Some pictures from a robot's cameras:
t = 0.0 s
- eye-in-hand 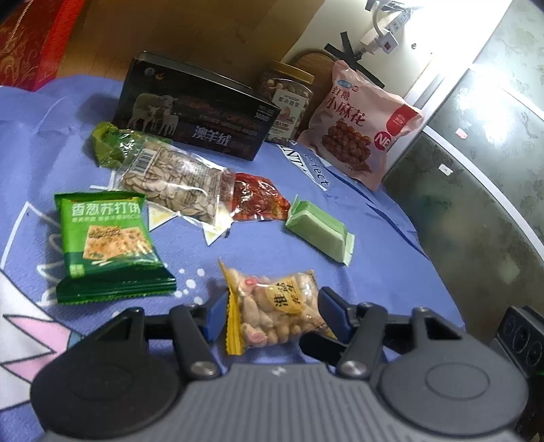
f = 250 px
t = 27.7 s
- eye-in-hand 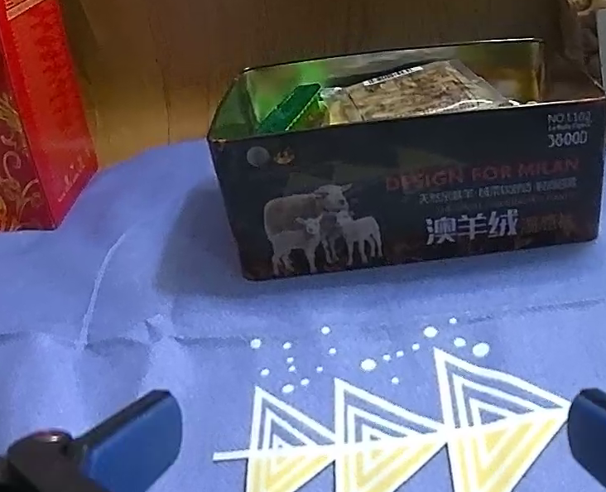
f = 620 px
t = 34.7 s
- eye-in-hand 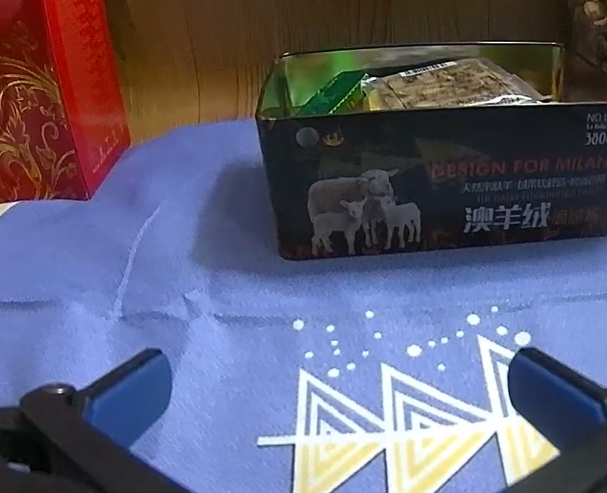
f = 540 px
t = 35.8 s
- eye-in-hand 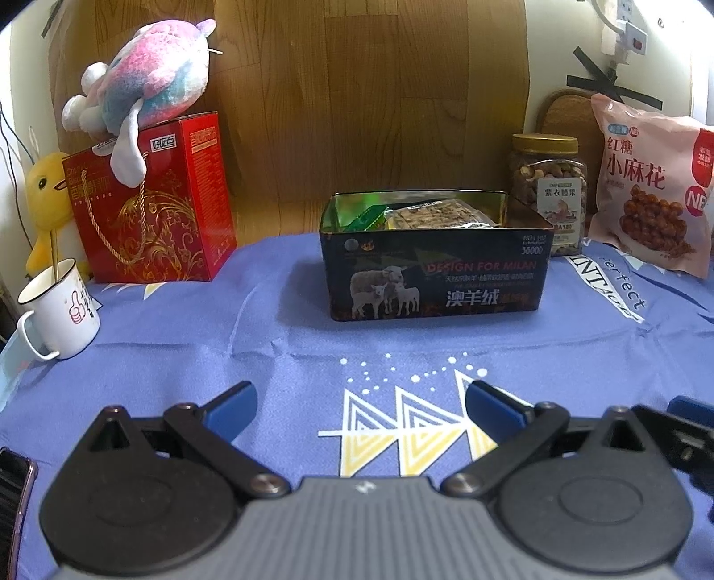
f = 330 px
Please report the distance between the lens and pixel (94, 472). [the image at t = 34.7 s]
7 centimeters
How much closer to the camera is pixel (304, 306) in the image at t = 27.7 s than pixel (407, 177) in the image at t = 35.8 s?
13 centimeters
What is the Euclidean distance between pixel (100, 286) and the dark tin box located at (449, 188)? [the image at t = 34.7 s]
20 centimeters
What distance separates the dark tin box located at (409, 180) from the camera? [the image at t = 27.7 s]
30 centimeters
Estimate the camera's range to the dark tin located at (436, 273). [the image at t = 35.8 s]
27 centimeters
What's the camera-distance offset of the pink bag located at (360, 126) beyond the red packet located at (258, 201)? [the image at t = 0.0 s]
23 centimeters
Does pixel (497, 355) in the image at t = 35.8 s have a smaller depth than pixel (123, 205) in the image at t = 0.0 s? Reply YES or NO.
NO
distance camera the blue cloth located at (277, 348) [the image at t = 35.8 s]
26 centimeters
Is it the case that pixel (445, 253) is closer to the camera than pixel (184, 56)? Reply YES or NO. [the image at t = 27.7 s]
YES
